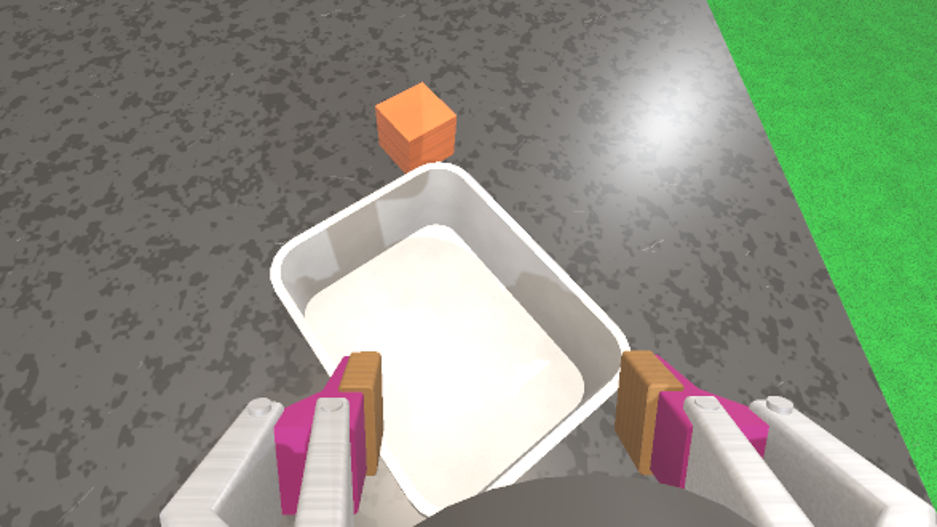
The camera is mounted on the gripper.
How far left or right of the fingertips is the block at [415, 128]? 2.9 centimetres to the left
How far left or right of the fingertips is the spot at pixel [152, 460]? 15.7 centimetres to the left
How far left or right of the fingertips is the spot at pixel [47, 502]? 20.2 centimetres to the left
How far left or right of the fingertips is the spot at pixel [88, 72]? 28.7 centimetres to the left
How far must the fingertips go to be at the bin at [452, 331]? approximately 14.6 centimetres
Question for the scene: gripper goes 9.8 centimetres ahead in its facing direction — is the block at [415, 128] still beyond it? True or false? true
